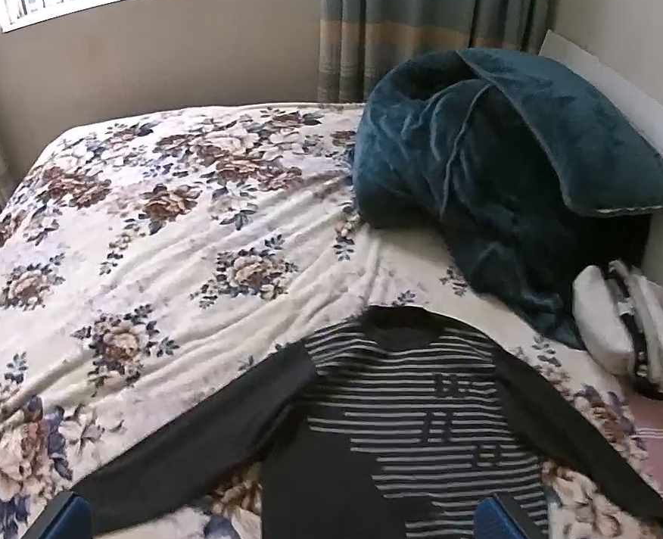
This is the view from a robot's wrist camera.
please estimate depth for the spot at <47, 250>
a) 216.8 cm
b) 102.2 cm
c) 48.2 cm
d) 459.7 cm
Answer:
b
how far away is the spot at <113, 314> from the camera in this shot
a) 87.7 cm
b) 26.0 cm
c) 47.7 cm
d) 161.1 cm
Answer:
a
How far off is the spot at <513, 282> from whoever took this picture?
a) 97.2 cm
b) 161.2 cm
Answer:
a
